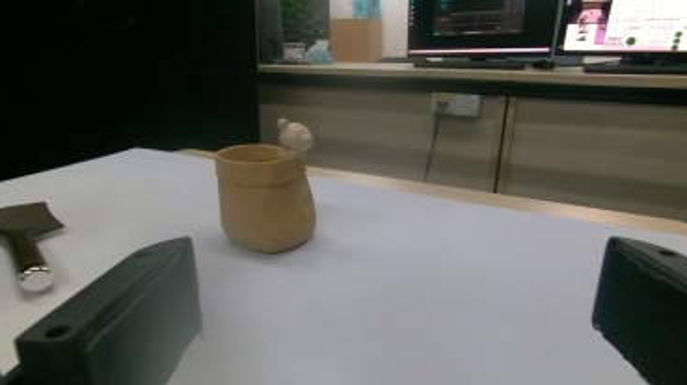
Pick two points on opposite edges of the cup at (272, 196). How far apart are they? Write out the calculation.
Actual span ~ 7.5 cm
Edges: (220, 202), (309, 193)
Span in pixels = sqrt((309 - 220)**2 + (202 - 193)**2) = 89 px
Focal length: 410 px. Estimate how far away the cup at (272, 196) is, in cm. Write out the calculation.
Depth = focal length * actual span / span in pixels = 410 * 7.5 / 89 = 34.6 cm
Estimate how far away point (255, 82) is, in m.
1.435
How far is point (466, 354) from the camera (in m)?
0.230
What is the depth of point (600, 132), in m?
1.315
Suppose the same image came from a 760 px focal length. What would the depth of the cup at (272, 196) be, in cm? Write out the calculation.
Depth = focal length * actual span / span in pixels = 760 * 7.5 / 89 = 64.0 cm
